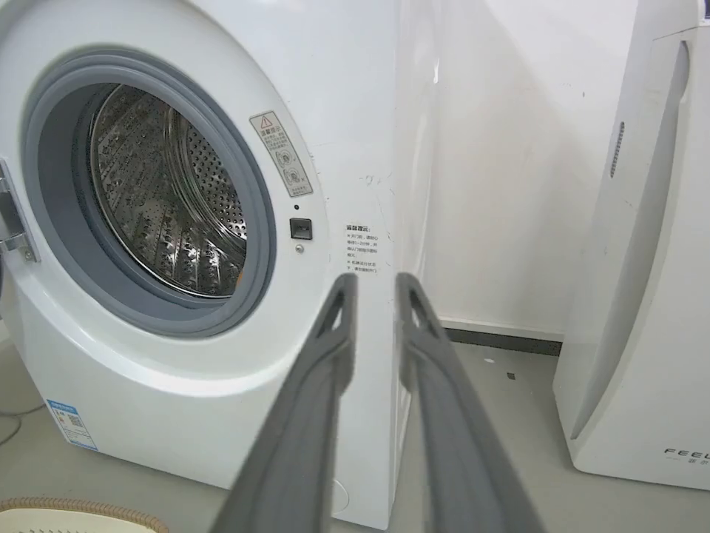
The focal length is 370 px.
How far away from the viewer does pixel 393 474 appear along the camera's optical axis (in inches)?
19.72

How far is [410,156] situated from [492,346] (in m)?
0.730

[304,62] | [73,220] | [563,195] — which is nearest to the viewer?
[304,62]

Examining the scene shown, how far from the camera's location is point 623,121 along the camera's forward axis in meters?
0.495

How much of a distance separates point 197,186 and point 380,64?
2.186 feet

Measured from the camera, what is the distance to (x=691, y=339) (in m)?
0.441

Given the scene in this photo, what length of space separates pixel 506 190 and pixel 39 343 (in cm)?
88.1

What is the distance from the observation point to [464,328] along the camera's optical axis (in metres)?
0.955

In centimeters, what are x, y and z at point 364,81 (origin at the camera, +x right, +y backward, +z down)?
(0.7, -28.2, -14.5)

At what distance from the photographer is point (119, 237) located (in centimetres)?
57.6

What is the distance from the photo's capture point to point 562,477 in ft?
2.024

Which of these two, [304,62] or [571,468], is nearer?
[304,62]

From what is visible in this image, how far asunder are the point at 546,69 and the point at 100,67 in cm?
69.9

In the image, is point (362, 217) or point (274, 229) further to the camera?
point (274, 229)

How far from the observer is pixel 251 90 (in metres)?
0.328

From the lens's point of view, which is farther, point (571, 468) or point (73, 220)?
point (571, 468)

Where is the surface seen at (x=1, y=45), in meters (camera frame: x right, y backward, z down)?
(-0.381, -0.382, -0.238)

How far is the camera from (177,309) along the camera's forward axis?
0.529 metres

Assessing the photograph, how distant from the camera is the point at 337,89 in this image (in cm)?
29.0

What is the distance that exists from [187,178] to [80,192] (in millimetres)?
337

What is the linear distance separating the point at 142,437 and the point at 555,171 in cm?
90.2

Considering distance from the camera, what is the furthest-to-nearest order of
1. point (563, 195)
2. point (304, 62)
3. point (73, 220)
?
point (563, 195) > point (73, 220) > point (304, 62)

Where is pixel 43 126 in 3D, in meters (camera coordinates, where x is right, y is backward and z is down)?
(-0.355, -0.414, -0.160)
